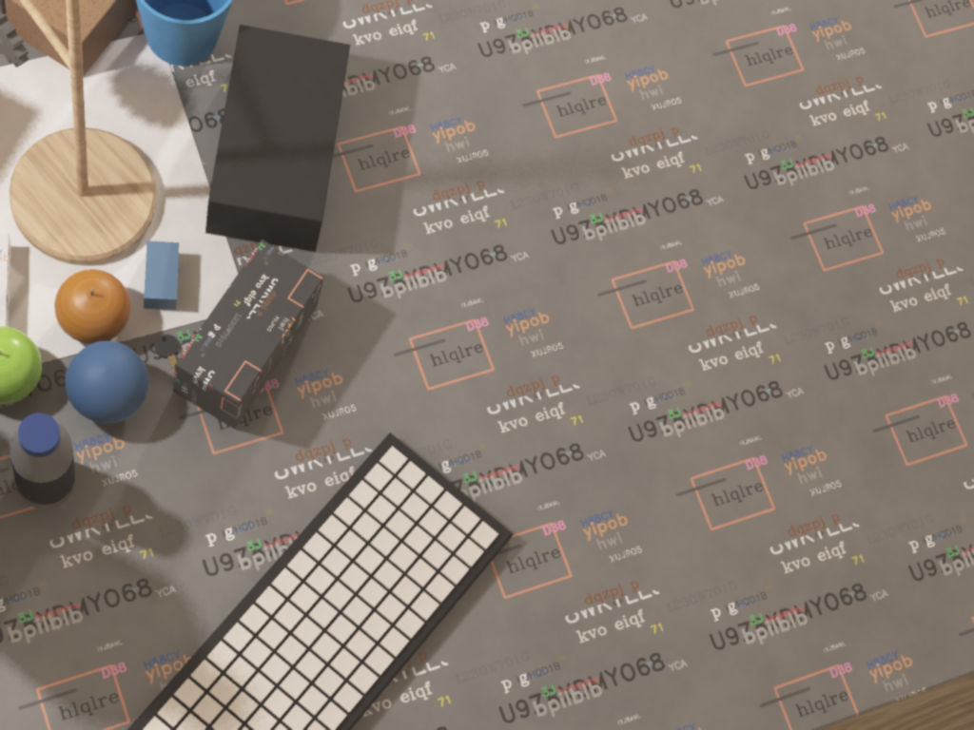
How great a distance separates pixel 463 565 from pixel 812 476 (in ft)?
1.026

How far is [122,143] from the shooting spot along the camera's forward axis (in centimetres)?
172.5

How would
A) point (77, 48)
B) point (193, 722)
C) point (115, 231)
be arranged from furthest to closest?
point (115, 231)
point (193, 722)
point (77, 48)

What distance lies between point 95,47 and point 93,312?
247 millimetres

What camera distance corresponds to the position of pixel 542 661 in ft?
5.435

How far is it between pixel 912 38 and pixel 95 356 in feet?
2.640

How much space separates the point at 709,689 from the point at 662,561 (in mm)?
110

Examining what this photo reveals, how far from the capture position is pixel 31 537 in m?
1.623

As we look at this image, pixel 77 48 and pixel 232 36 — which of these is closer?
pixel 77 48

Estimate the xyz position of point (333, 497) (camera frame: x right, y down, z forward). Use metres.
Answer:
(-0.123, 0.106, 1.659)

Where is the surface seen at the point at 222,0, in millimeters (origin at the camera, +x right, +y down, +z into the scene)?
(-222, -306, 1745)

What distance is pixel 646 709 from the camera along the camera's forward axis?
65.25 inches

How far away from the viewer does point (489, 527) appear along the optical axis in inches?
65.65

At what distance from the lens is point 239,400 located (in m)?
1.613

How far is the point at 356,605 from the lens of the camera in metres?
1.629

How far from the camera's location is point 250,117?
5.552 ft

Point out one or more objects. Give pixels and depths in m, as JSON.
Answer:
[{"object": "ball", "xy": [107, 382], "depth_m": 1.607}, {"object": "key", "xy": [167, 349], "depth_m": 1.686}]

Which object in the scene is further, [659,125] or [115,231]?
[659,125]
